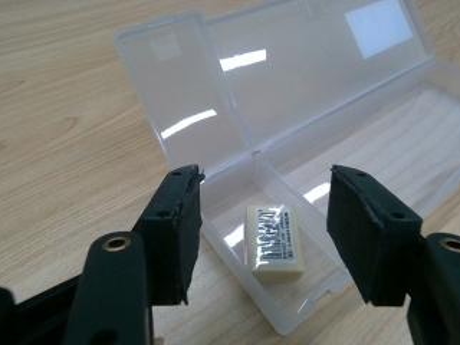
Width of the white eraser please.
(A) 23 mm
(B) 11 mm
(A)

Of the two, the white eraser and the case, which one is farther back?
(A) the white eraser
(B) the case
(B)

Okay, and how long is the white eraser?
(A) 22 mm
(B) 33 mm
(B)

